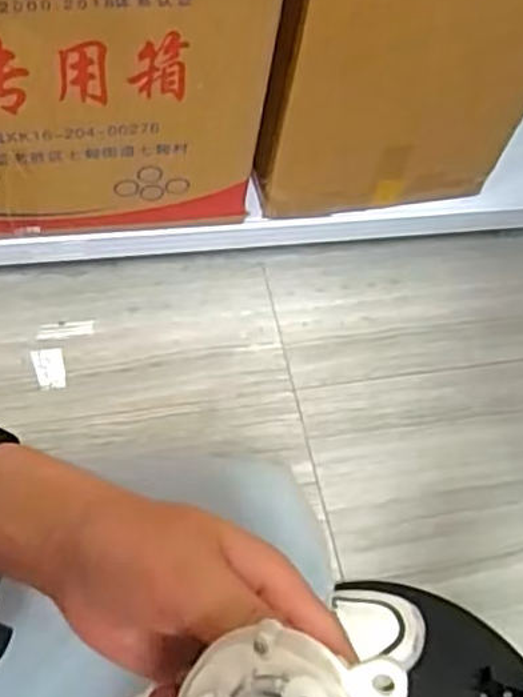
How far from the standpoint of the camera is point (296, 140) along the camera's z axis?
3.185 feet

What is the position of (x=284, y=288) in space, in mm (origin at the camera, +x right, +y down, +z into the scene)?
(33, -96, 1222)

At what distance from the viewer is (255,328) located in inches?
46.66

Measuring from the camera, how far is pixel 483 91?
942mm

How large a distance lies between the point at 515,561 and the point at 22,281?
30.32 inches

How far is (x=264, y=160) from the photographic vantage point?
1.003 m

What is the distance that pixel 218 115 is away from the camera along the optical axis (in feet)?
2.878

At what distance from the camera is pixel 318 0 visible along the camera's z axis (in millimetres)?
765

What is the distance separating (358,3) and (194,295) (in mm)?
526

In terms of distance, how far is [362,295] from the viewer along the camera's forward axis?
1234 millimetres

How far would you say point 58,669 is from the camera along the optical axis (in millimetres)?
424

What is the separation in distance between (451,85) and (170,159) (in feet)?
1.129

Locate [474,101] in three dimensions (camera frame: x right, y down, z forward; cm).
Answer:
(25.6, -30.2, 95.7)

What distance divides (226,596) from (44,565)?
86mm

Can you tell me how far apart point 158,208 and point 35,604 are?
0.680 metres

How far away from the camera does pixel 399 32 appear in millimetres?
842

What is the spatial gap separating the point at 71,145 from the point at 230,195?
9.15 inches

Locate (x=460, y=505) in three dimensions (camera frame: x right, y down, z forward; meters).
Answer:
(0.256, 0.199, 1.097)
